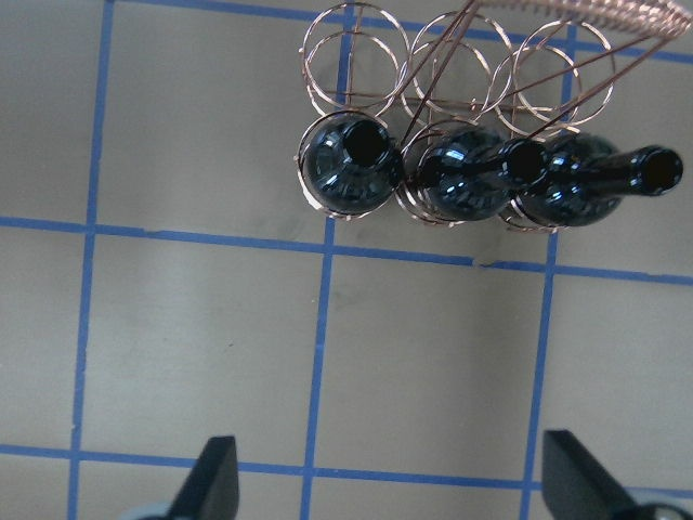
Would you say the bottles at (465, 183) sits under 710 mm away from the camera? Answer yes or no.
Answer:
yes
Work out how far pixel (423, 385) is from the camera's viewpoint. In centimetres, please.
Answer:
53.4
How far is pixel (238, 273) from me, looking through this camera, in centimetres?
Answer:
52.2
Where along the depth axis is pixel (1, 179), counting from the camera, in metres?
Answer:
0.509
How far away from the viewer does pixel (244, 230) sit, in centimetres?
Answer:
52.0
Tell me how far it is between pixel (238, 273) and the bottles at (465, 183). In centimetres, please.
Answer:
27.5
